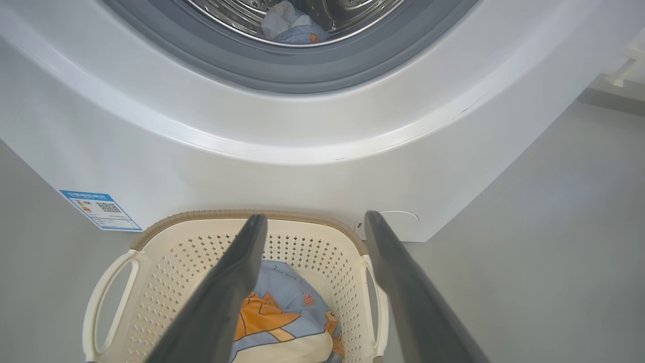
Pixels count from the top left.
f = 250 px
Q1. How far off is point [513, 45] from whoever took this picture? No need to be exact. Reply in plain English.
A1. Point [513, 45] has a depth from the camera of 8 inches.

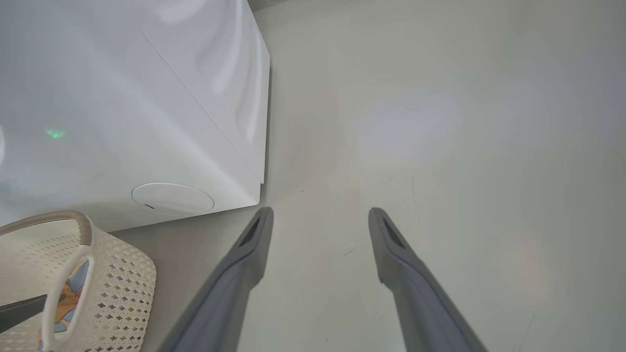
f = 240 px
Q2. How far off is point [223, 64] from whoever took this picture? No need to be exact. Reply in plain English.
A2. Point [223, 64] has a depth from the camera of 14 inches.

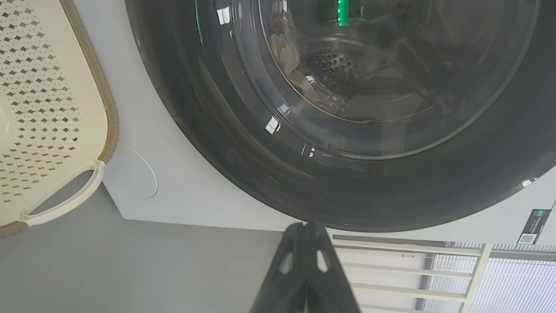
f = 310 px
Q3. How far off is point [153, 63] from whoever took this picture? No need to be exact. Reply in plain English.
A3. Point [153, 63] has a depth from the camera of 13 inches.

